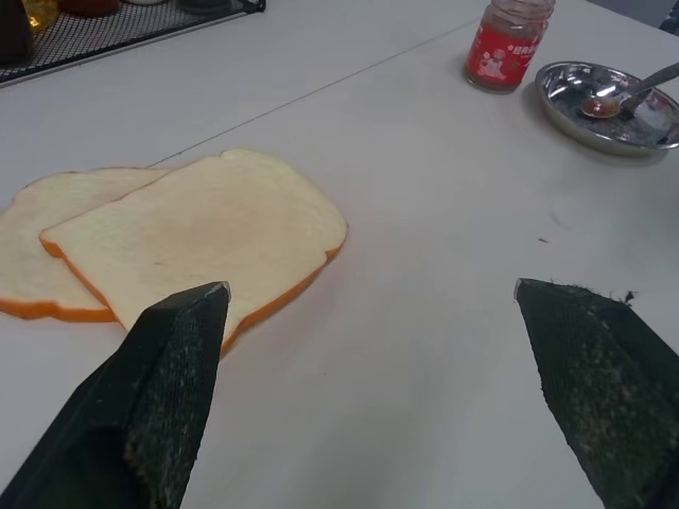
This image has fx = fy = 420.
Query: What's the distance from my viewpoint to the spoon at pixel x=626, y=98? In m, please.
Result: Approximately 0.406 m
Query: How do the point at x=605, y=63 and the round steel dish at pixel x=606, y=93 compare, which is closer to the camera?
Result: The round steel dish at pixel x=606, y=93
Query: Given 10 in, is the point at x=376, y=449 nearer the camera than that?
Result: Yes
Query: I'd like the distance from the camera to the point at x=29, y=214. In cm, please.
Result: Approximately 23.4 cm
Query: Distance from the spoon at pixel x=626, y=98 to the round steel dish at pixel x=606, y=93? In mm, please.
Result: Approximately 18 mm
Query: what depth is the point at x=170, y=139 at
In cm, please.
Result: Approximately 30.8 cm
